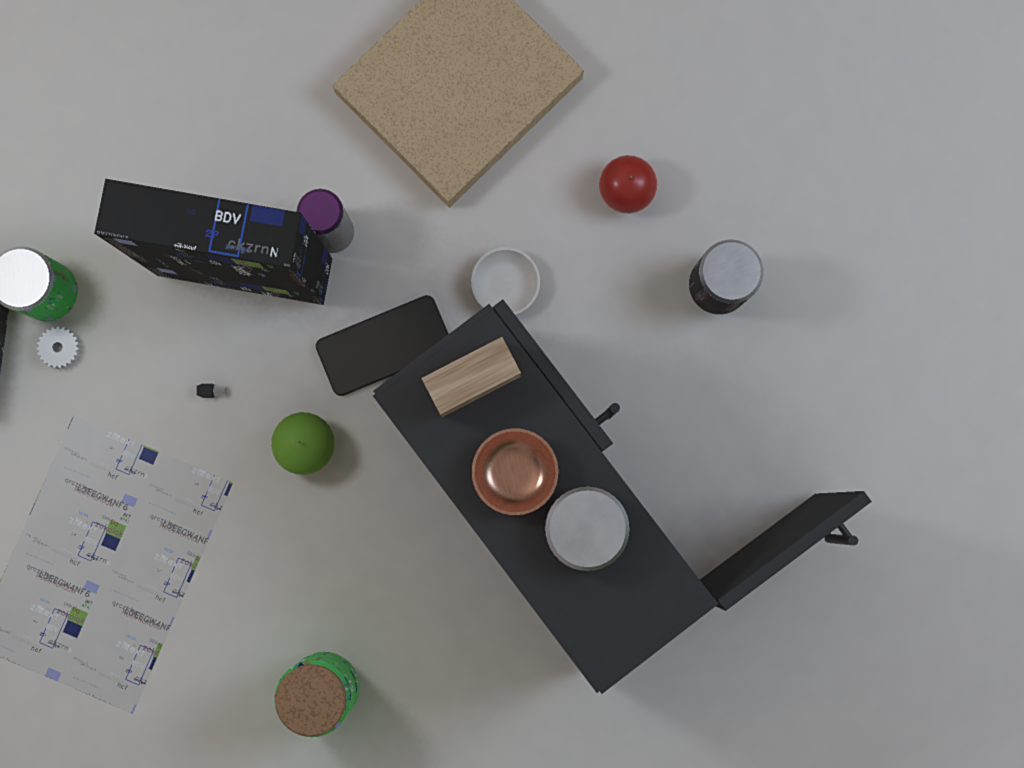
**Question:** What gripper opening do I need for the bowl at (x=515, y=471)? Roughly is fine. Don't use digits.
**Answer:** nine centimetres

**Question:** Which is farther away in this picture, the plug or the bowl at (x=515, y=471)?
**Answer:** the plug

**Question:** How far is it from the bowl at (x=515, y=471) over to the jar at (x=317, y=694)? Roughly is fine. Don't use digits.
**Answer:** thirty-five centimetres

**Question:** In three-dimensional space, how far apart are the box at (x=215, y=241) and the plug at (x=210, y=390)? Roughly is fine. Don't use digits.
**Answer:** thirty-one centimetres

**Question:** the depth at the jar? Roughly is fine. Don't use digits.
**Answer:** one hundred sixty-nine centimetres

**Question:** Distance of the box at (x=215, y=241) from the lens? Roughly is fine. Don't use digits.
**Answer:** one hundred fifty-eight centimetres

